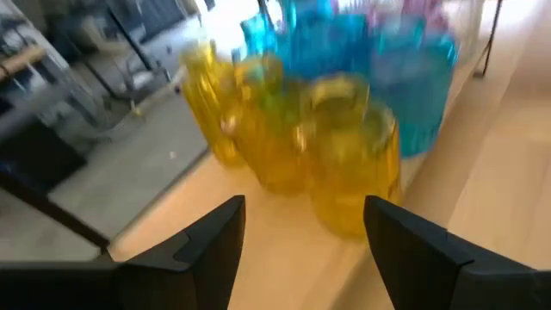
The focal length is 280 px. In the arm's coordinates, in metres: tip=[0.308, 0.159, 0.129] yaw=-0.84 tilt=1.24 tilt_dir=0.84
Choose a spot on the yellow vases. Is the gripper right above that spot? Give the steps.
Yellow vases: at (345, 164)
Spot straight below the gripper: (342, 300)
Offset right in the image ≈ 0.020 m
Offset up in the image ≈ 0.042 m
Image right, in the arm's axes = (cos(yaw), sin(yaw)) = (cos(-0.84), sin(-0.84)) = (0.667, -0.745)
Image up, in the arm's axes = (-sin(yaw), cos(yaw)) = (0.745, 0.667)
Move = offset right × image right + offset up × image up = 0.020 × (0.667, -0.745) + 0.042 × (0.745, 0.667) = (0.045, 0.013) m
Target = tip + move = (0.308, 0.159) + (0.045, 0.013) = (0.353, 0.172) m
Distance to move = √(0.045² + 0.013²) = 0.047 m
Lined up (within 0.02 m)? 0.047 ≥ 0.02, so no
